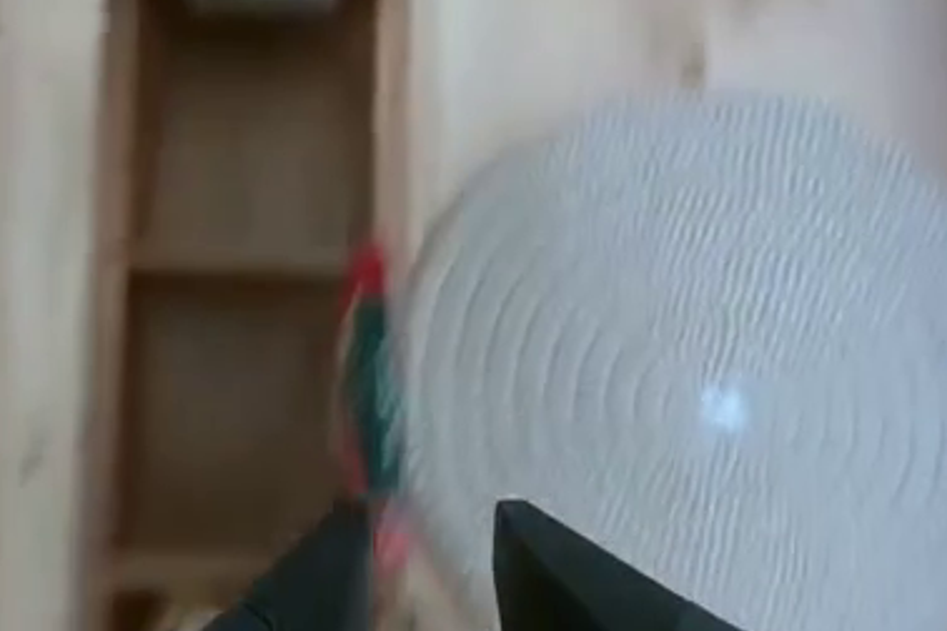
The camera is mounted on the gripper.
The round white woven disc lies ahead of the gripper tips, along the gripper axis, by 6 inches.
The off-center distance of the round white woven disc from the gripper centerline is 4 inches right.
